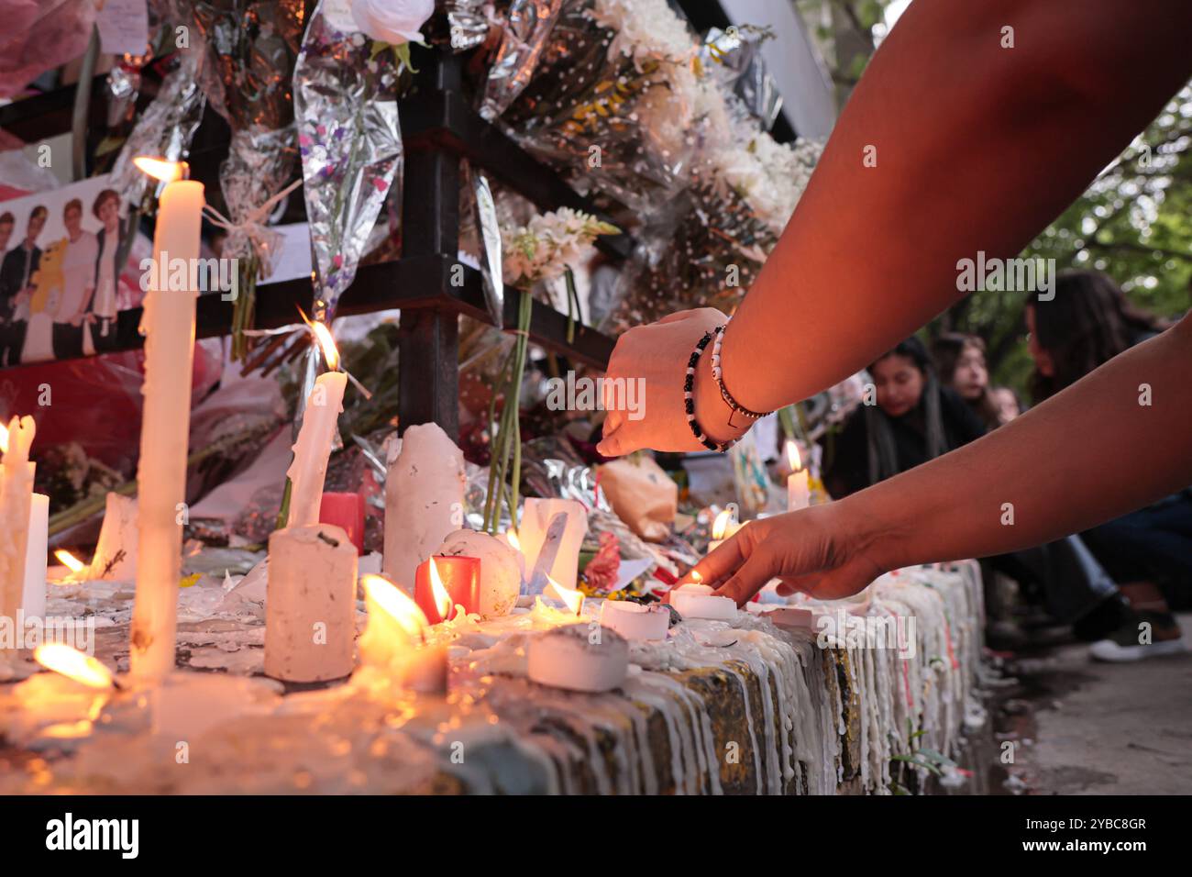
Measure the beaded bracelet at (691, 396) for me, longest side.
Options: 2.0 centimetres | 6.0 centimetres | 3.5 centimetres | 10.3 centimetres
6.0 centimetres
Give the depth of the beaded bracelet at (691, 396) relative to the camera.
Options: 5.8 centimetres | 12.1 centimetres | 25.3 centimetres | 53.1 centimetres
53.1 centimetres
